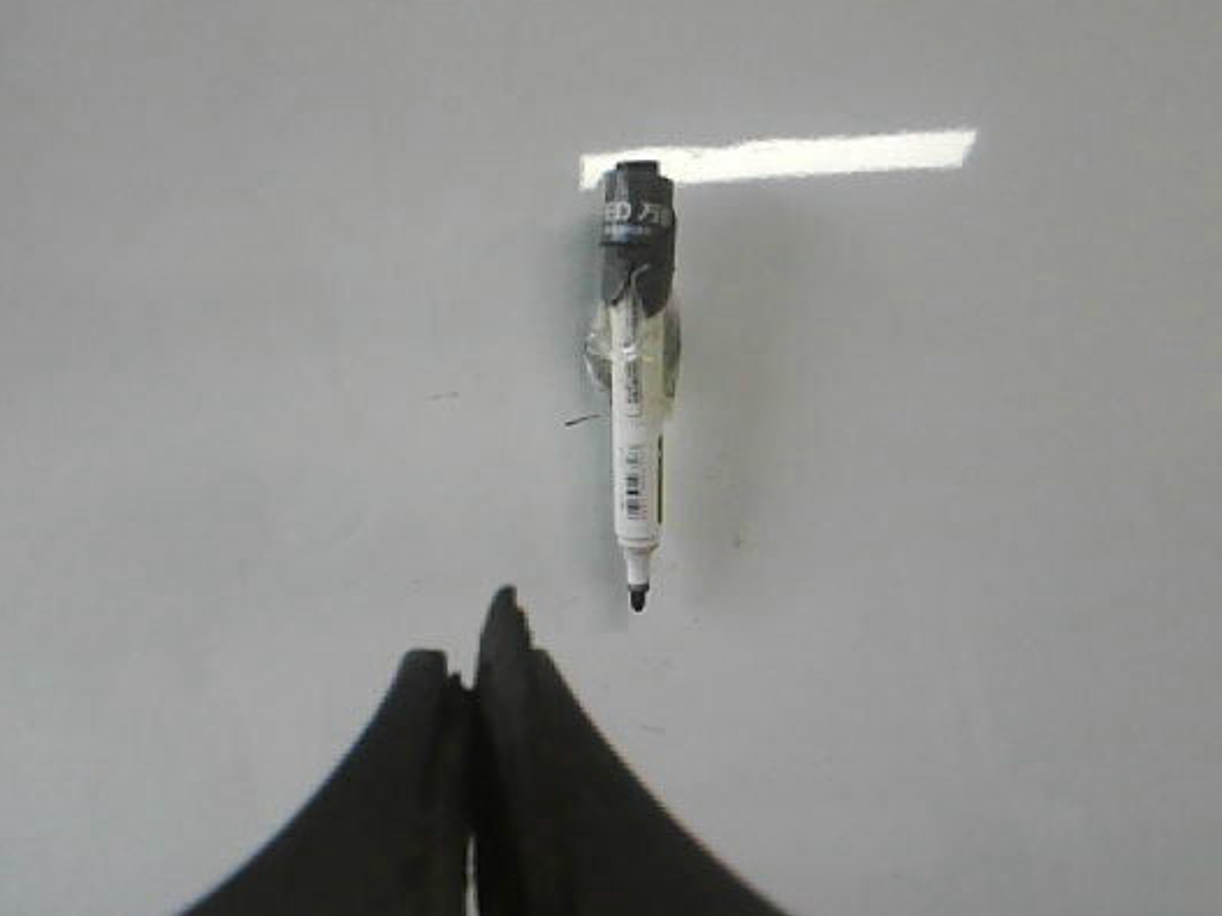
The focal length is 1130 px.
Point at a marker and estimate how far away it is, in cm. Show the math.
Position in the image: (631, 346)
Edges: (633, 161), (633, 608)
Apparent size = 608 - 161 = 447 px
Actual size: about 13.7 cm
Distance from the camera = focal length * actual size / apparent size = 1130 * 13.7 / 447 = 34.6 cm
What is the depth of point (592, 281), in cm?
35.3
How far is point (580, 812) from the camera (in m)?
0.09
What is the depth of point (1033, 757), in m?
0.38
